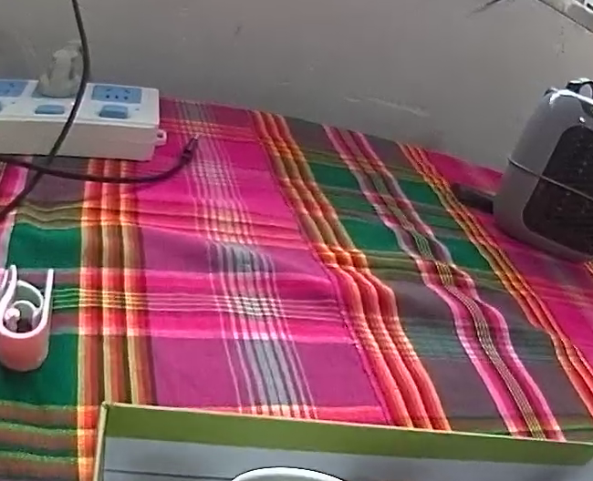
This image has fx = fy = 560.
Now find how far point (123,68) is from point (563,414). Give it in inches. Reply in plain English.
Around 18.2 inches, point to point.
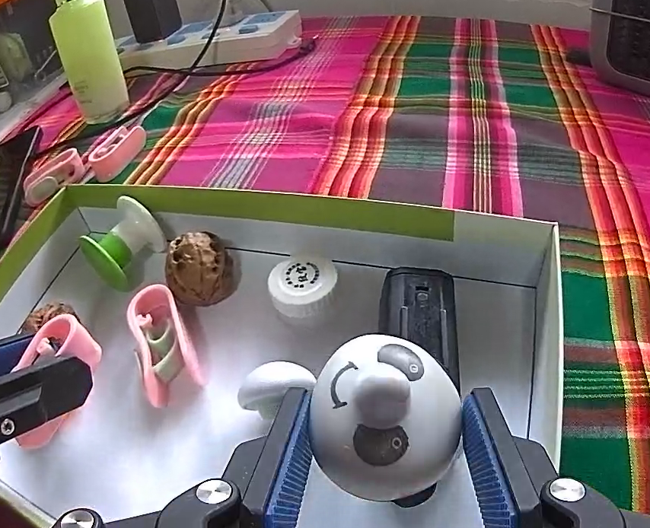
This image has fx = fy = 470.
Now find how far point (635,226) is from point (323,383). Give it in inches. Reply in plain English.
Around 6.9 inches, point to point.
